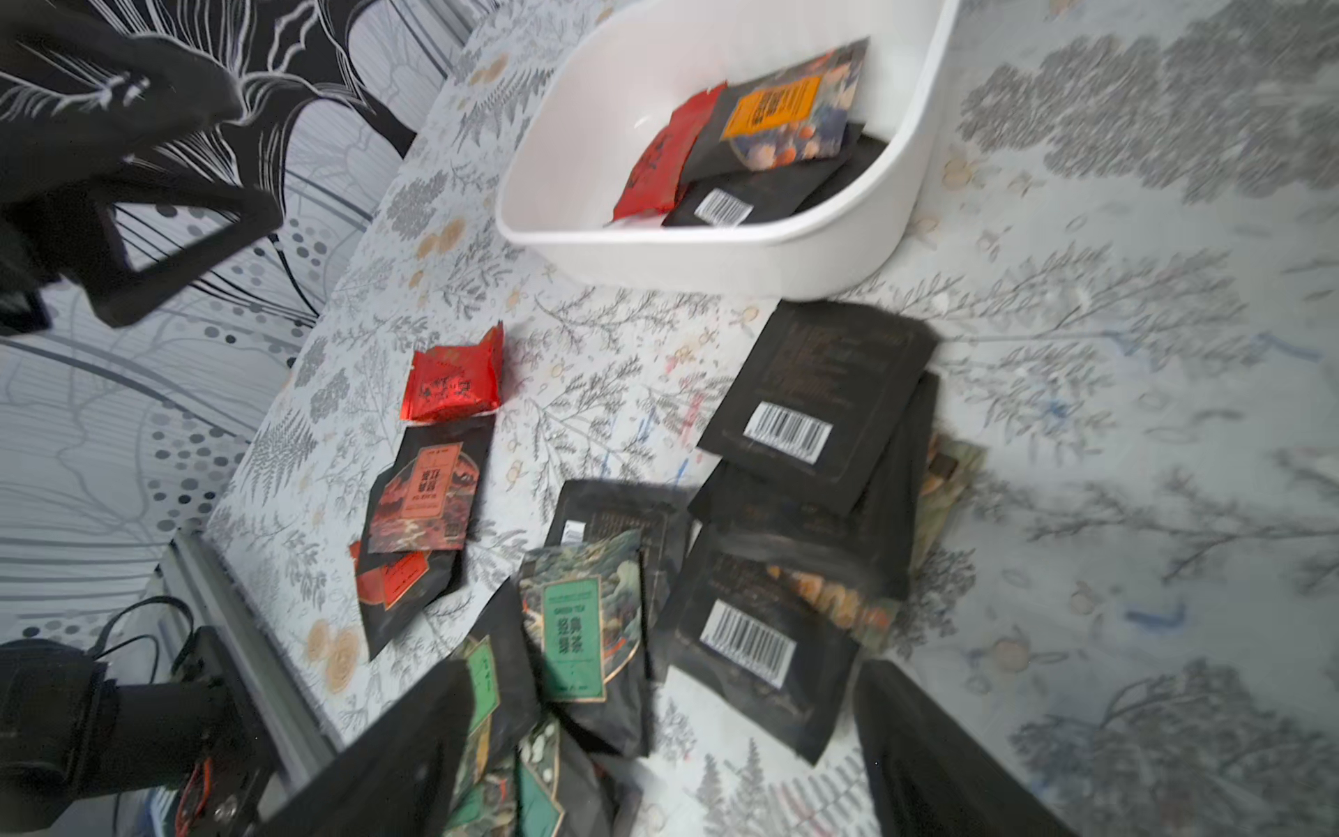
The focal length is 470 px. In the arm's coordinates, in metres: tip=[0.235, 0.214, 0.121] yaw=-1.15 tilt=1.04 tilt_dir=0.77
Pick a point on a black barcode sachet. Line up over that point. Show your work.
Black barcode sachet: pixel (754, 636)
Where the gripper would land: (801, 685)
Error right in the image ≈ -0.016 m
Error up in the image ≈ 0.015 m
Image right, in the arm's axes = (cos(yaw), sin(yaw)) = (cos(-1.15), sin(-1.15)) = (0.408, -0.913)
Image up, in the arm's axes = (-sin(yaw), cos(yaw)) = (0.913, 0.408)
Move = error right × image right + error up × image up = -0.016 × (0.408, -0.913) + 0.015 × (0.913, 0.408) = (0.007, 0.021) m
New position = tip + move = (0.235, 0.214) + (0.007, 0.021) = (0.242, 0.235) m
Distance to move = √(0.007² + 0.021²) = 0.022 m
Already lined up (within 0.02 m)? 0.022 ≥ 0.02, so no
